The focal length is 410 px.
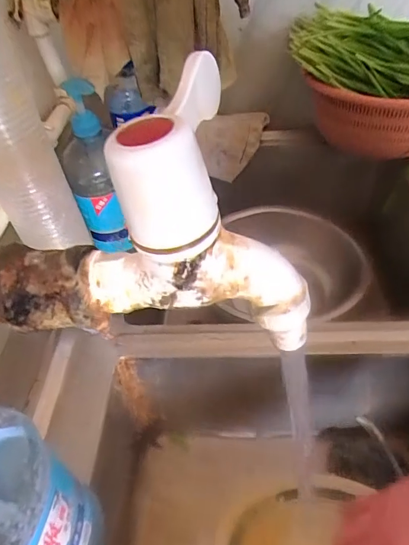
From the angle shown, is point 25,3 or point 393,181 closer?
point 25,3

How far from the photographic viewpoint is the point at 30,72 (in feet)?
2.101

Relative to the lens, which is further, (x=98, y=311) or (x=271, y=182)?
(x=271, y=182)

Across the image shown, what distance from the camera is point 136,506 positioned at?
59.6 cm

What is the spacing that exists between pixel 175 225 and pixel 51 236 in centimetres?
36.5

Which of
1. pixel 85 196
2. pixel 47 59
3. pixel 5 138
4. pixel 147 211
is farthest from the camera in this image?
pixel 47 59

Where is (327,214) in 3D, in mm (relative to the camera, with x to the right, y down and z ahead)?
(318, -151, 1065)

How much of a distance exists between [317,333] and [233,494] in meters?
0.276

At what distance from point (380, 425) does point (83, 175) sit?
1.959 feet

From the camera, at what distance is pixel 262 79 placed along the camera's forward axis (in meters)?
0.941

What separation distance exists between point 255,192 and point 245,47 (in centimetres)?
32.8

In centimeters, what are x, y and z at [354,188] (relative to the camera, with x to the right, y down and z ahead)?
(36.6, -20.6, 100.8)

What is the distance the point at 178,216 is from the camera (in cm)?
11.2

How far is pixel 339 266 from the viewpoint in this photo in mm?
836

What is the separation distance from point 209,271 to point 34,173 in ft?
1.075

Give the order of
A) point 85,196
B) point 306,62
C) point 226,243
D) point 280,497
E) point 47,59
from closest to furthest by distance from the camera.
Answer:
point 226,243 < point 280,497 < point 85,196 < point 47,59 < point 306,62

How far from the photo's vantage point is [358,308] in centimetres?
84.4

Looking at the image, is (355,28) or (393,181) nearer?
(355,28)

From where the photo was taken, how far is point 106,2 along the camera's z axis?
556 millimetres

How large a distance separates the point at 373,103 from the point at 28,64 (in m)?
0.576

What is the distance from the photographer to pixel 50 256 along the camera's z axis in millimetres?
141

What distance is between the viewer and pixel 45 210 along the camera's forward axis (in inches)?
16.56

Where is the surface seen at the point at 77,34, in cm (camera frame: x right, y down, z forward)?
(-17.9, -33.6, 58.1)
